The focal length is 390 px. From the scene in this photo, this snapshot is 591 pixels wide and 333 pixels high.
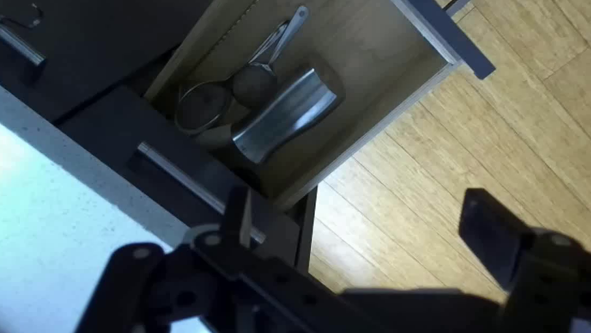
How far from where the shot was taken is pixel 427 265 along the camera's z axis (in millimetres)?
1473

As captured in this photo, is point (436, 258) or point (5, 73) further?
point (436, 258)

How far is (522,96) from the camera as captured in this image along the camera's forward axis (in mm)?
1124

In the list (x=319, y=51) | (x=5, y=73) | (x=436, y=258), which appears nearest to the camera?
(x=5, y=73)

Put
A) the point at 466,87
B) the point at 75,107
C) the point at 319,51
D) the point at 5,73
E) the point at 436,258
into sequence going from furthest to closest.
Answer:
the point at 436,258 > the point at 466,87 > the point at 319,51 > the point at 75,107 > the point at 5,73

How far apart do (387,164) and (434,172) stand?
0.148 meters

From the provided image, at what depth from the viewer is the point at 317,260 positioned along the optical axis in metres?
1.532

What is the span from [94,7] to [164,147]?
0.789ft

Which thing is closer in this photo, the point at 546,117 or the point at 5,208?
the point at 5,208

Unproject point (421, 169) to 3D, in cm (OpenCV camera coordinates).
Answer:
(39.8, 0.9, 126.7)

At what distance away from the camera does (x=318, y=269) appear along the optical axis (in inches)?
61.26

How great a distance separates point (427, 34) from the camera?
17.28 inches

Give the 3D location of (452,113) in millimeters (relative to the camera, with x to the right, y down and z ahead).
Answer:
(458, -156, 1165)

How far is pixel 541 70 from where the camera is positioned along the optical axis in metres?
1.088

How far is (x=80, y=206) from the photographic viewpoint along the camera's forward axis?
35.5 cm

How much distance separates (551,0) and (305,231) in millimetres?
908

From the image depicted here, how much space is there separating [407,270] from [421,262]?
0.215 feet

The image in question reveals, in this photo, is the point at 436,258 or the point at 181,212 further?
the point at 436,258

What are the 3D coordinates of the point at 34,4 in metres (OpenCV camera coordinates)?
(-0.302, -0.188, 0.441)

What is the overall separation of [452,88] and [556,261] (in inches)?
43.97

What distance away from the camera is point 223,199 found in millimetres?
474

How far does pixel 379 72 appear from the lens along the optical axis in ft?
1.865

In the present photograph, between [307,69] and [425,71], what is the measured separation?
0.487 ft
